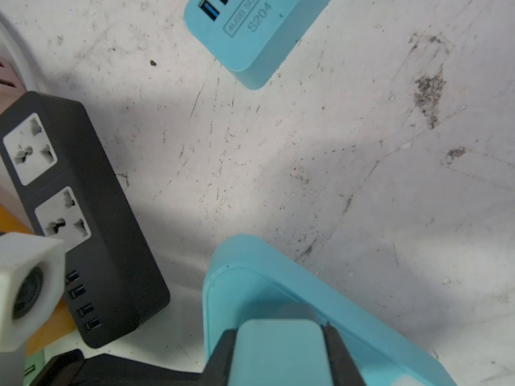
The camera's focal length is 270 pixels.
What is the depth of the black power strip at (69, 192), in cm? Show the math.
True size ≈ 15.7 cm
Edges: (24, 94), (132, 330)
Size in the image = √((132 − 24)² + (330 − 94)²) = 260 px
Depth = focal length × true size / size in the image = 270 × 15.7 / 260 = 16.3 cm
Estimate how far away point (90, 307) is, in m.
0.171
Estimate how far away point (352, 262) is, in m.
0.166
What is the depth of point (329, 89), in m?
0.162
